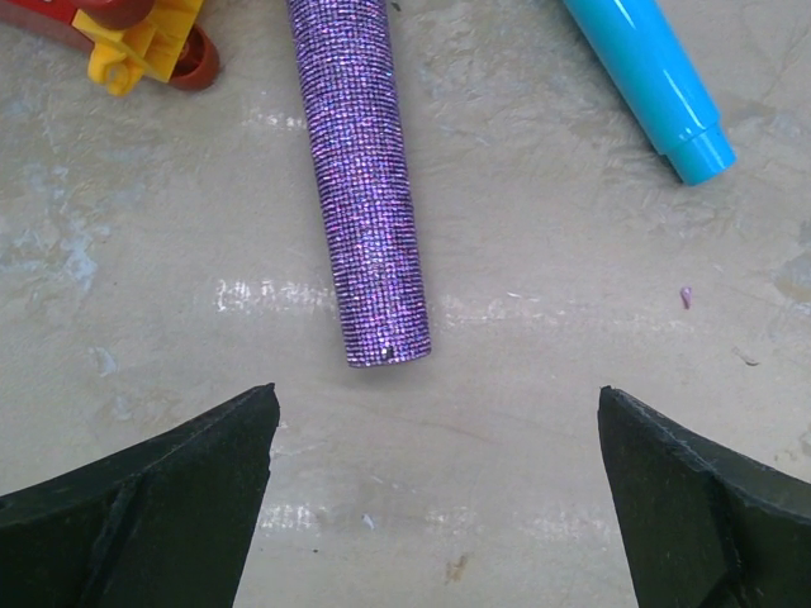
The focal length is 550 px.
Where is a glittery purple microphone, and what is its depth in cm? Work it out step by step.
Location: (341, 25)
Edges: (319, 184), (407, 173)
Apparent size = √((407 − 319)² + (184 − 173)²) = 89 px
Actual size ≈ 3.6 cm
Distance from the camera = focal length × actual size ÷ apparent size = 550 × 3.6 ÷ 89 = 22.2 cm
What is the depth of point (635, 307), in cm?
26.5
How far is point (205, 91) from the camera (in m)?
0.25
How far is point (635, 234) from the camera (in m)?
0.27
